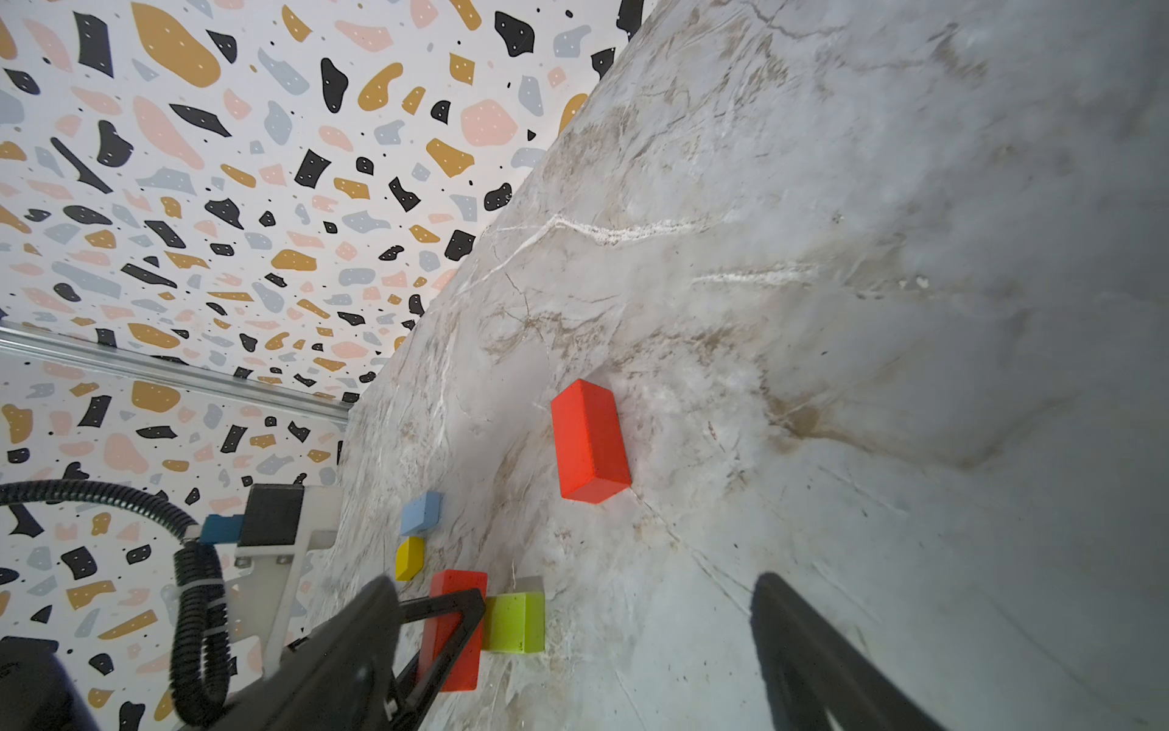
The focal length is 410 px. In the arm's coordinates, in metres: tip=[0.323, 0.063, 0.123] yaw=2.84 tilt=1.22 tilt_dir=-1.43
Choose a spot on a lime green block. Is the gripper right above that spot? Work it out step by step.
Lime green block: pixel (513, 620)
Where the gripper would land: (790, 607)
Offset right in the picture: about -0.165 m
Offset up in the picture: about -0.002 m
Picture right, in the arm's axes = (cos(yaw), sin(yaw)) = (cos(2.84), sin(2.84)) = (-0.955, 0.297)
Picture up, in the arm's axes = (-sin(yaw), cos(yaw)) = (-0.297, -0.955)
Move = offset right * picture right + offset up * picture up = -0.165 * (-0.955, 0.297) + (-0.002) * (-0.297, -0.955) = (0.158, -0.047) m
Goal = tip + move = (0.323, 0.063) + (0.158, -0.047) = (0.481, 0.016) m
Length of the move = sqrt(0.158^2 + (-0.047)^2) = 0.165 m
Lined up (within 0.02 m)? 0.165 >= 0.02, so no
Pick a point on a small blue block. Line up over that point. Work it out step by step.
Small blue block: pixel (420, 513)
Where the gripper would land: (790, 607)
Offset right in the picture: about -0.338 m
Offset up in the picture: about 0.086 m
Picture right, in the arm's axes = (cos(yaw), sin(yaw)) = (cos(2.84), sin(2.84)) = (-0.955, 0.297)
Picture up, in the arm's axes = (-sin(yaw), cos(yaw)) = (-0.297, -0.955)
Move = offset right * picture right + offset up * picture up = -0.338 * (-0.955, 0.297) + 0.086 * (-0.297, -0.955) = (0.297, -0.183) m
Goal = tip + move = (0.323, 0.063) + (0.297, -0.183) = (0.620, -0.120) m
Length of the move = sqrt(0.297^2 + (-0.183)^2) = 0.349 m
Lined up before moving (within 0.02 m)? 0.349 >= 0.02, so no
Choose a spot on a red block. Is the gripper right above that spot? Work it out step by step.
Red block: pixel (590, 448)
Where the gripper would land: (790, 607)
Offset right in the picture: about -0.074 m
Offset up in the picture: about 0.072 m
Picture right, in the arm's axes = (cos(yaw), sin(yaw)) = (cos(2.84), sin(2.84)) = (-0.955, 0.297)
Picture up, in the arm's axes = (-sin(yaw), cos(yaw)) = (-0.297, -0.955)
Move = offset right * picture right + offset up * picture up = -0.074 * (-0.955, 0.297) + 0.072 * (-0.297, -0.955) = (0.049, -0.091) m
Goal = tip + move = (0.323, 0.063) + (0.049, -0.091) = (0.372, -0.028) m
Length of the move = sqrt(0.049^2 + (-0.091)^2) = 0.103 m
Lined up (within 0.02 m)? 0.103 >= 0.02, so no
